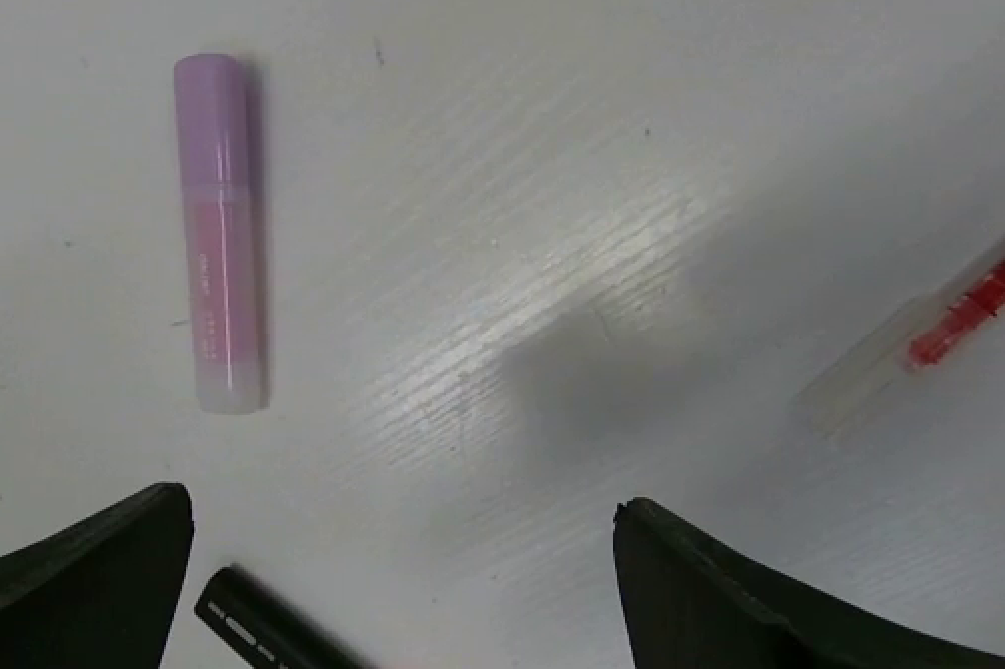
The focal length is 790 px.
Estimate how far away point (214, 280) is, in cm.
26.2
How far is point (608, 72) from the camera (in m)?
0.22
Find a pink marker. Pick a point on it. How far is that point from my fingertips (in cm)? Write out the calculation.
Where the fingertips would meet: at (397, 508), depth ≈ 14.9 cm
Pink marker: at (210, 82), depth ≈ 24.6 cm
Ahead = object depth − fingertip depth = 24.6 − 14.9 = 9.7 cm
Right of the fingertips ≈ -6.3 cm
Down from the fingertips ≈ -12.3 cm
Straight-line distance = √(ahead² + right² + down²) = √(9.7² + (-6.3)² + (-12.3)²) = 16.9 cm
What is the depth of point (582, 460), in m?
0.24
